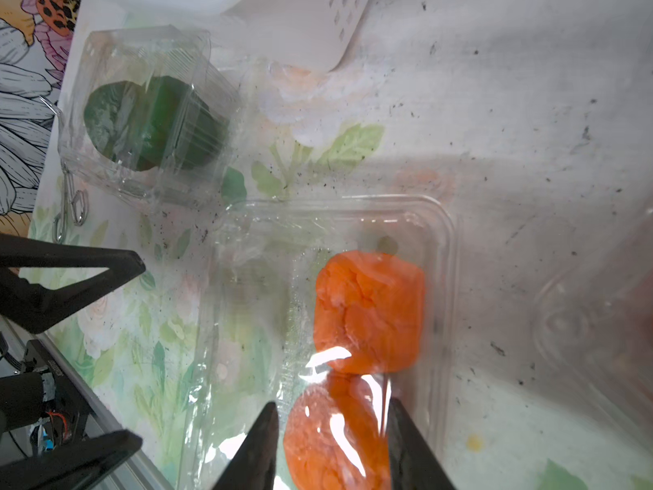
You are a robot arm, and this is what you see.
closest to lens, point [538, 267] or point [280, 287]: point [538, 267]
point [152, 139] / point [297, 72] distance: 13.0cm
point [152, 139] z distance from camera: 23.2cm
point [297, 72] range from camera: 23.2cm
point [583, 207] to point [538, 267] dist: 3.3cm
